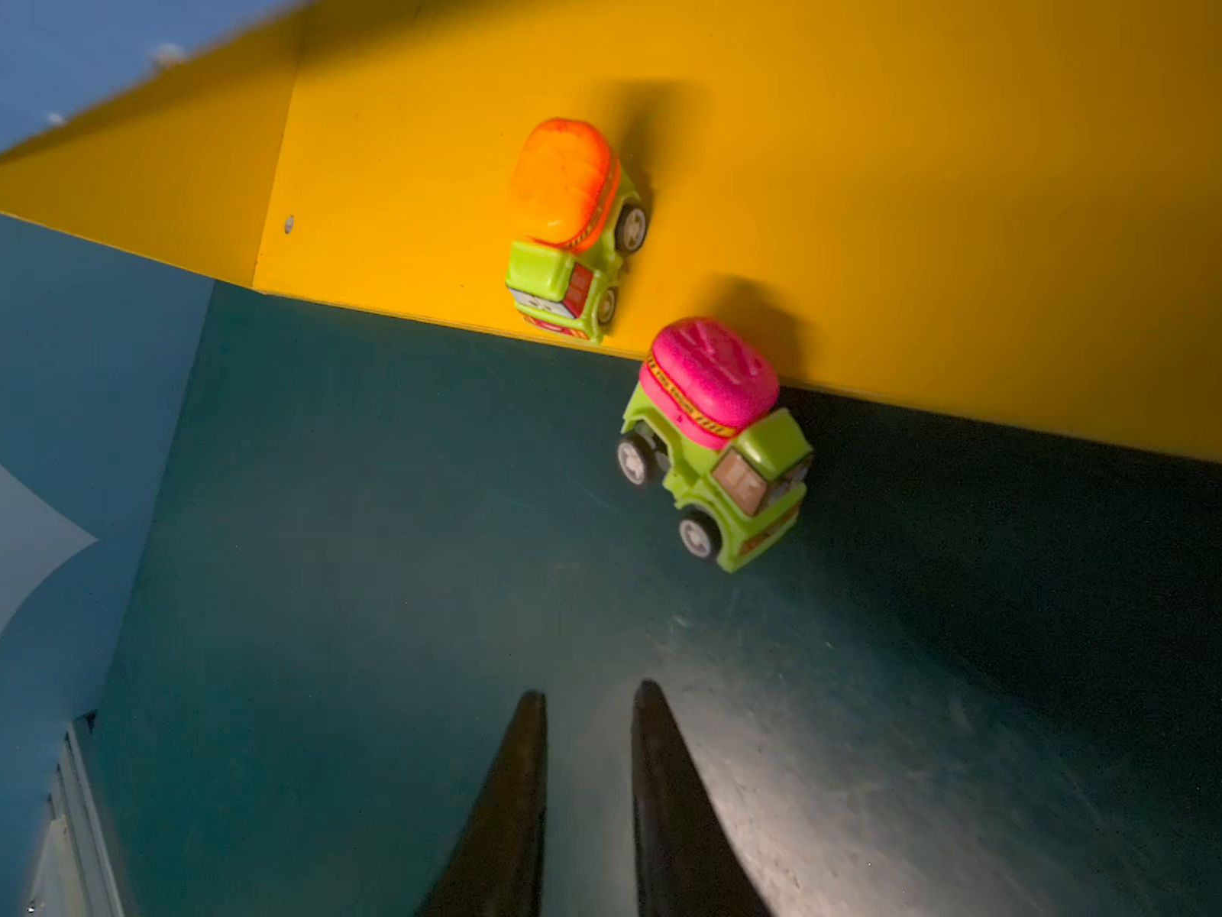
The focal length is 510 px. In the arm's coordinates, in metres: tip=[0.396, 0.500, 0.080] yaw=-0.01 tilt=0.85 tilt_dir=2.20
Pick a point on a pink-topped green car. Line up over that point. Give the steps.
Pink-topped green car: pixel (706, 431)
Going straight down, the gripper lands at: (695, 662)
Error right in the picture ≈ 0.018 m
Error up in the picture ≈ 0.053 m
Picture right, in the arm's axes = (cos(yaw), sin(yaw)) = (cos(-0.01), sin(-0.01)) = (1.000, -0.010)
Picture up, in the arm's axes = (-sin(yaw), cos(yaw)) = (0.010, 1.000)
Move = error right * picture right + error up * picture up = 0.018 * (1.000, -0.010) + 0.053 * (0.010, 1.000) = (0.019, 0.053) m
Target = tip + move = (0.396, 0.500) + (0.019, 0.053) = (0.415, 0.553) m
Length of the move = sqrt(0.019^2 + 0.053^2) = 0.056 m
Lined up to begin with (within 0.02 m)? 0.056 >= 0.02, so no
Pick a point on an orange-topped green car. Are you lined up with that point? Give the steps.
Orange-topped green car: pixel (580, 218)
Going straight down, the gripper lands at: (695, 662)
Error right in the picture ≈ -0.011 m
Error up in the picture ≈ 0.108 m
Picture right, in the arm's axes = (cos(yaw), sin(yaw)) = (cos(-0.01), sin(-0.01)) = (1.000, -0.010)
Picture up, in the arm's axes = (-sin(yaw), cos(yaw)) = (0.010, 1.000)
Move = error right * picture right + error up * picture up = -0.011 * (1.000, -0.010) + 0.108 * (0.010, 1.000) = (-0.010, 0.108) m
Target = tip + move = (0.396, 0.500) + (-0.010, 0.108) = (0.386, 0.608) m
Length of the move = sqrt((-0.010)^2 + 0.108^2) = 0.108 m
Lined up (within 0.02 m)? 0.108 >= 0.02, so no
